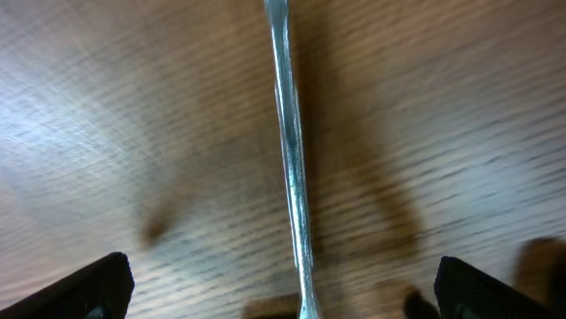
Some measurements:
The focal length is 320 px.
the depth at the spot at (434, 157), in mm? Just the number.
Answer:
92
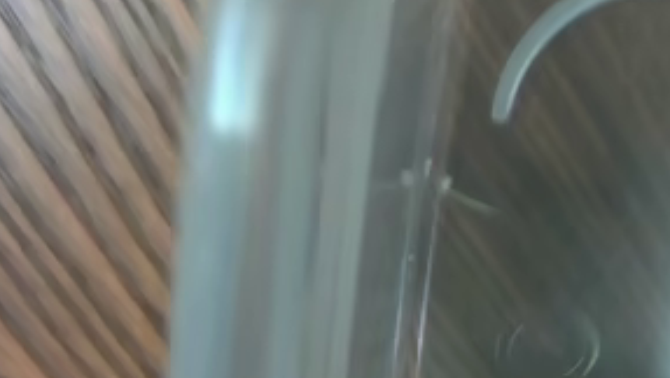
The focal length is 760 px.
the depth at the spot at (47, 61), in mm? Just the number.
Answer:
138
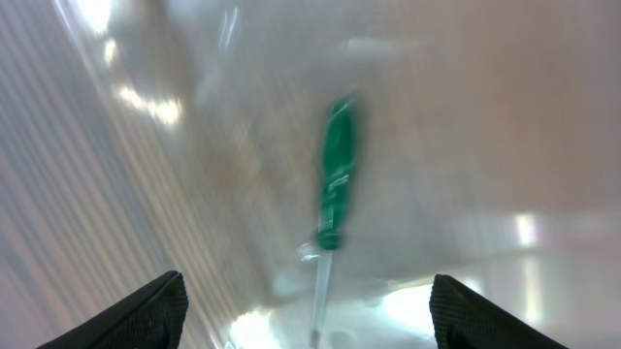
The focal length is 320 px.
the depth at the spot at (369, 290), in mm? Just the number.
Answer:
190
